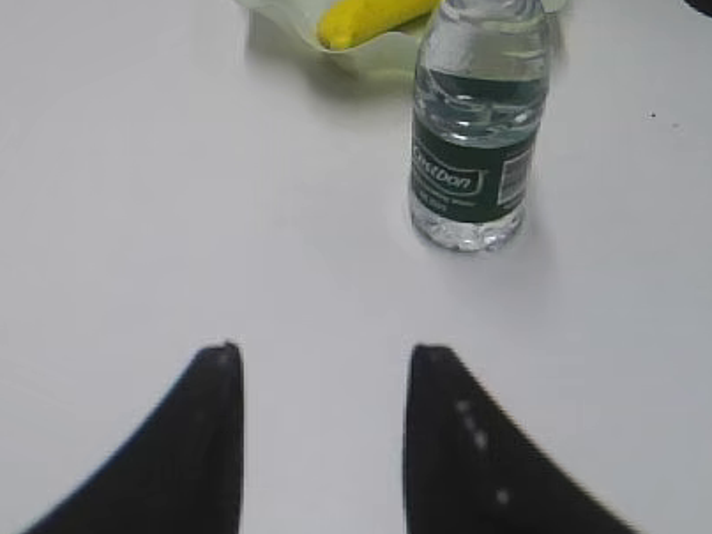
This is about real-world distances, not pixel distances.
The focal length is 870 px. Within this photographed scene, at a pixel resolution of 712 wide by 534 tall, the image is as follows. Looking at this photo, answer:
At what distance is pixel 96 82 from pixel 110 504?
488 millimetres

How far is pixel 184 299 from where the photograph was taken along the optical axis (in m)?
0.428

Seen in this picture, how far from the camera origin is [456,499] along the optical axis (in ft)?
0.296

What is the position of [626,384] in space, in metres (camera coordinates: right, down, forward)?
(0.118, 0.050, 0.399)

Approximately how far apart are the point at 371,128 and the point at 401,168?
0.121 feet

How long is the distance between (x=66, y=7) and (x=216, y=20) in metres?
0.108

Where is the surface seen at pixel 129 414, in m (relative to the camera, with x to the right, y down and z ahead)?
(-0.101, 0.065, 0.391)

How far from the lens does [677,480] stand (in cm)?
37.4

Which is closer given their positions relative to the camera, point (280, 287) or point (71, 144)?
point (280, 287)

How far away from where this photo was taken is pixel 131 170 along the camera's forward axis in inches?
18.90

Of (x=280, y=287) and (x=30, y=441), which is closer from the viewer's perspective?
(x=30, y=441)

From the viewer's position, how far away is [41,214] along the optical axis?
1.512ft

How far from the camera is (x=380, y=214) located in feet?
1.506

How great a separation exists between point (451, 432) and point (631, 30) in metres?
0.510

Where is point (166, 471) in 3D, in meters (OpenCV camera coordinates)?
(-0.018, 0.020, 0.086)

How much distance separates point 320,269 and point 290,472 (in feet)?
0.347

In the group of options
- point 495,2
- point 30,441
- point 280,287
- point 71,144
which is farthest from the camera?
point 71,144

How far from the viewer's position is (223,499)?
10.4 centimetres

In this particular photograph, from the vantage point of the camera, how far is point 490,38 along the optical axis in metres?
0.342

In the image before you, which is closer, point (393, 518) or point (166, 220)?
point (393, 518)

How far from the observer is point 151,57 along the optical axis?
21.30 inches

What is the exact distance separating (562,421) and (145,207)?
23.6cm

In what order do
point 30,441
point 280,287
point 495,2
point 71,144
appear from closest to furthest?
point 495,2 → point 30,441 → point 280,287 → point 71,144
